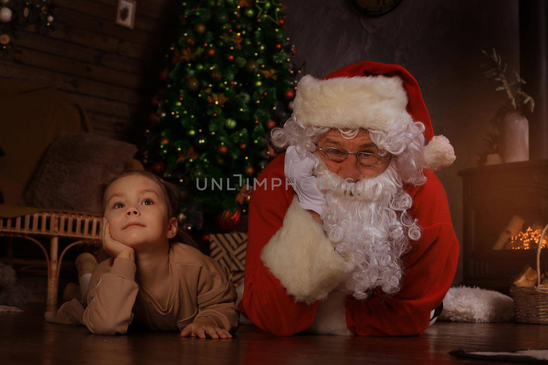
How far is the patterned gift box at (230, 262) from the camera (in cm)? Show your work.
Opposite edges: (236, 231), (236, 287)
Physical span ≈ 36.5 cm
Span in the image = 287 - 231 = 56 px
Focal length ≈ 530 px
Depth = focal length * physical span / span in the image = 530 * 36.5 / 56 = 345.4 cm
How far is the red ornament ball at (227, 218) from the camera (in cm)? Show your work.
Opposite edges: (216, 220), (241, 220)
Physical span ≈ 18.1 cm
Span in the image = 241 - 216 = 25 px
Depth = focal length * physical span / span in the image = 530 * 18.1 / 25 = 383.7 cm
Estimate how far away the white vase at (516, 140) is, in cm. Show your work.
Opposite edges: (515, 111), (515, 162)
Physical span ≈ 33.4 cm
Span in the image = 162 - 111 = 51 px
Depth = focal length * physical span / span in the image = 530 * 33.4 / 51 = 347.1 cm
